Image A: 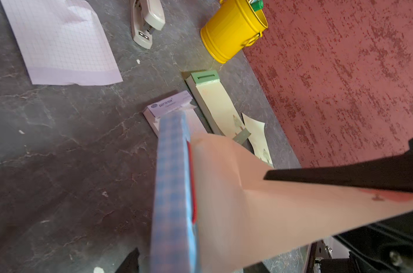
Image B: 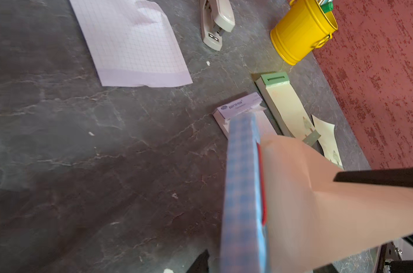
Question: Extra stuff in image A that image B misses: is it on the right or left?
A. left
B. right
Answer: B. right

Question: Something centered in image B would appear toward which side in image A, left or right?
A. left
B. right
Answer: A. left

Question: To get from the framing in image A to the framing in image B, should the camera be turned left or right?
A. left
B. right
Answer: A. left

